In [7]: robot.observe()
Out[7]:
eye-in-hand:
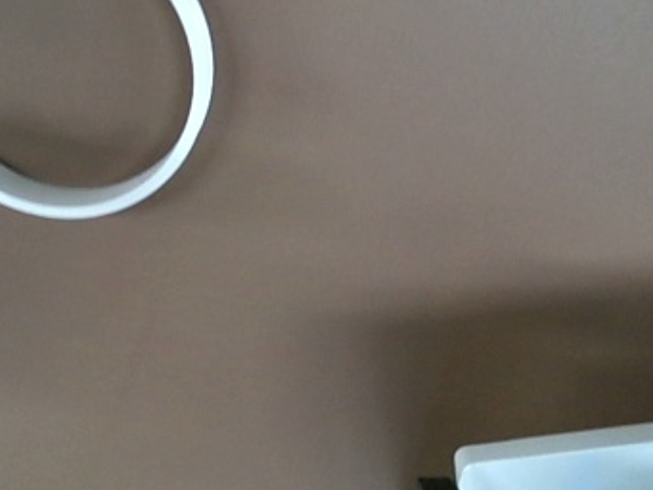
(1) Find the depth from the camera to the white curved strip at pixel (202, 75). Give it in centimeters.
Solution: Roughly 36.4cm from the viewpoint.
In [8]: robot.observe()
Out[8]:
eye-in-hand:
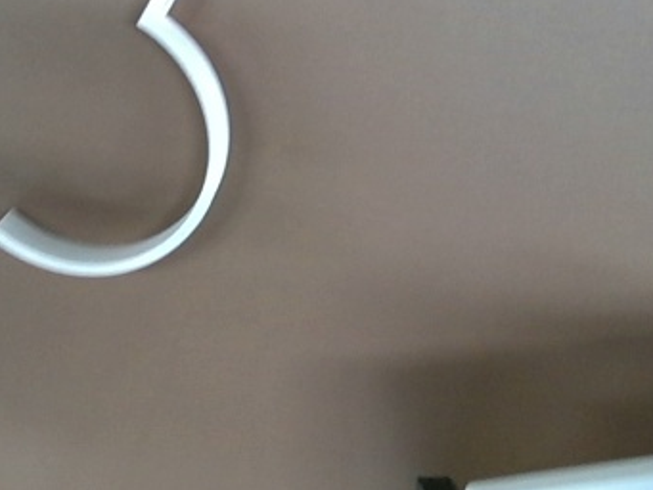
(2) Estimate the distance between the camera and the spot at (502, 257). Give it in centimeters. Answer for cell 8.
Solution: 44.0cm from the camera.
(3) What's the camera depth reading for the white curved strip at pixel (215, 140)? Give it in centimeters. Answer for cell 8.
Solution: That's 39.5cm.
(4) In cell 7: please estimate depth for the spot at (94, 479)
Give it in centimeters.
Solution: About 49.4cm.
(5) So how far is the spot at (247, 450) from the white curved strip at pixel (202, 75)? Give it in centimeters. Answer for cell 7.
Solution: That's roughly 25.1cm.
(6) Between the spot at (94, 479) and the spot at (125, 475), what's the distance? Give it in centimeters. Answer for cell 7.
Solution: Close to 2.2cm.
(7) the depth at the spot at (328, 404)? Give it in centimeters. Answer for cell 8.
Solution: 47.6cm from the camera.
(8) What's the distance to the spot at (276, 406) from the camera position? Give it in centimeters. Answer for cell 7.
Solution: 47.2cm or so.
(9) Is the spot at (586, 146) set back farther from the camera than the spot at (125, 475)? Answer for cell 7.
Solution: no
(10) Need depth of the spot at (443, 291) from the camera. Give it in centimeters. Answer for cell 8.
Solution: Depth: 44.7cm.
